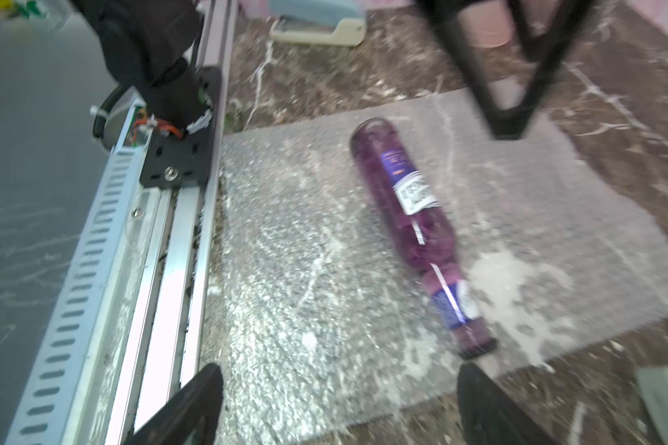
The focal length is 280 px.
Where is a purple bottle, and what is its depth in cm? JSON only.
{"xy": [413, 215], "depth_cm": 22.5}
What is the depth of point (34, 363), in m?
0.221
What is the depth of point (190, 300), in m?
0.248
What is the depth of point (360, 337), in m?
0.229
